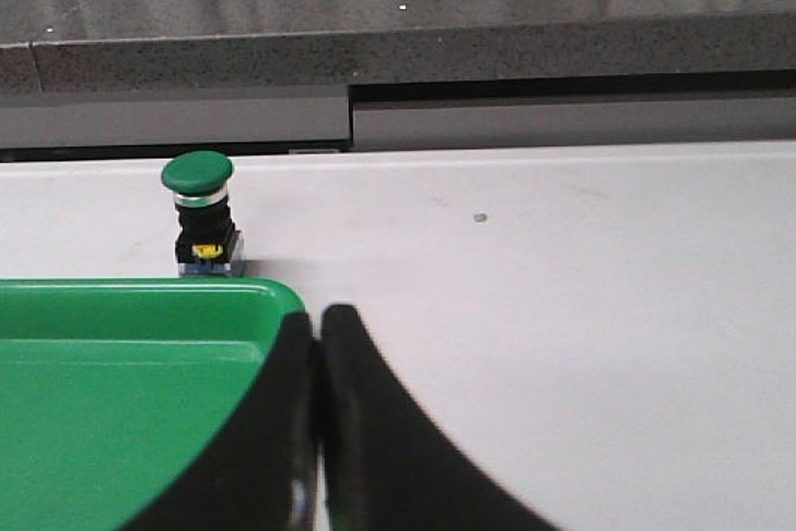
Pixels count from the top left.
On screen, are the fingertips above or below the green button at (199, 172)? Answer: In the camera image, the fingertips are below the green button at (199, 172).
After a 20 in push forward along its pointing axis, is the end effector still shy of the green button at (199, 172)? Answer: No.
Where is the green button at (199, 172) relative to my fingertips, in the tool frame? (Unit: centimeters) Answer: Move 6.4 cm to the left, 6.8 cm down and 26.0 cm forward.
